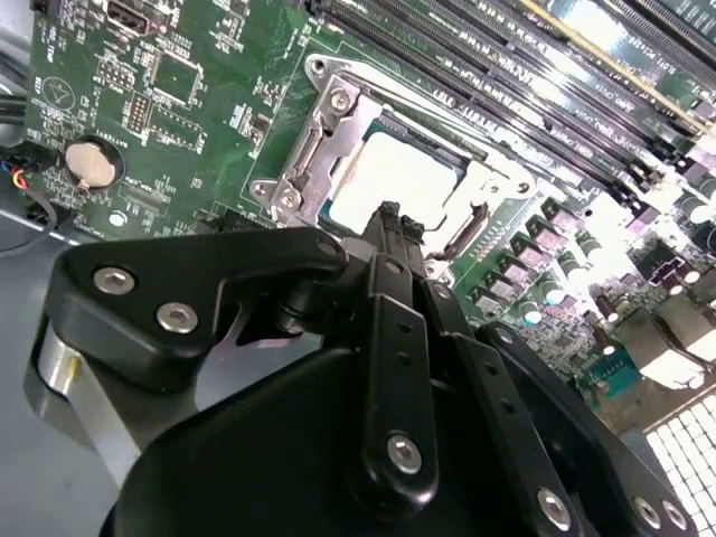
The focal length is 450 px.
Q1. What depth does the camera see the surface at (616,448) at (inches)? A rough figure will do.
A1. Approximately 4 in.

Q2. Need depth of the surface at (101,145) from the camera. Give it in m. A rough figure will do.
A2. Approximately 0.18 m.

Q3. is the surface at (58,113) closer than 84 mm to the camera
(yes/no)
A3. No.

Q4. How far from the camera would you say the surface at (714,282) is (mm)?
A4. Approximately 195 mm.

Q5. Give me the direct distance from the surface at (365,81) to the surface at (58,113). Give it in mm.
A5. Approximately 123 mm.

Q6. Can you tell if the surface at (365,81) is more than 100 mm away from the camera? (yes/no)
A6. Yes.

